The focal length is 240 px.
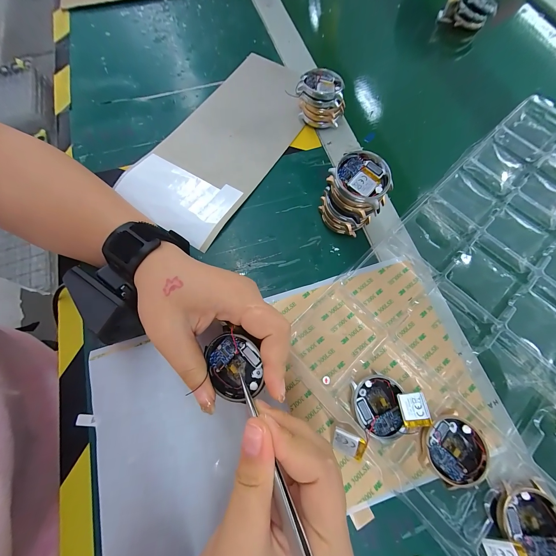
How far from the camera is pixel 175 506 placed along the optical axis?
176mm

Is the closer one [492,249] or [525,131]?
[492,249]

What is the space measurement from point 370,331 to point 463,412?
0.297ft

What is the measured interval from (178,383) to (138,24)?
52.5 cm

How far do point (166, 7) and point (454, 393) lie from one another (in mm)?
652

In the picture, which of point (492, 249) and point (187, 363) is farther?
point (492, 249)

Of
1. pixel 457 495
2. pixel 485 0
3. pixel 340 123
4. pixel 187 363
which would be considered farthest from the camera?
pixel 485 0

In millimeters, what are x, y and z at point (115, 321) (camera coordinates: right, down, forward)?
(-116, 31, 175)

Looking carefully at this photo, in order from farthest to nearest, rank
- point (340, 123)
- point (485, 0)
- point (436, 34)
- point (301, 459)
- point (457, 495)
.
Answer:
point (436, 34)
point (485, 0)
point (340, 123)
point (457, 495)
point (301, 459)

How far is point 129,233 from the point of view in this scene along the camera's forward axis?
181 mm

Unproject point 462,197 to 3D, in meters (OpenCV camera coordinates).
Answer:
(0.208, -0.091, 0.275)

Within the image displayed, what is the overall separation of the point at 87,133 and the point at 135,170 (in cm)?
8.8

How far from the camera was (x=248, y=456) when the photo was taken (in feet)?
0.408

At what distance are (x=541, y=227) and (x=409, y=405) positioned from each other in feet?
0.805

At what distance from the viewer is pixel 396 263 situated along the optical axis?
23.7cm

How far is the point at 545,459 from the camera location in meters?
0.189

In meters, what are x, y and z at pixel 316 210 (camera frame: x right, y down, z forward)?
(0.040, -0.071, 0.258)

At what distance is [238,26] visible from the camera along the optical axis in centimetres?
36.0

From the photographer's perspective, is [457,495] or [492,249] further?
[492,249]

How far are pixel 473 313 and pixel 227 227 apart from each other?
0.246m

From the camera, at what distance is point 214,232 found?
0.820ft

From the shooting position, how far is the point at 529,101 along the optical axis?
0.299m

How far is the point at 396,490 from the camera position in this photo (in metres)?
0.178
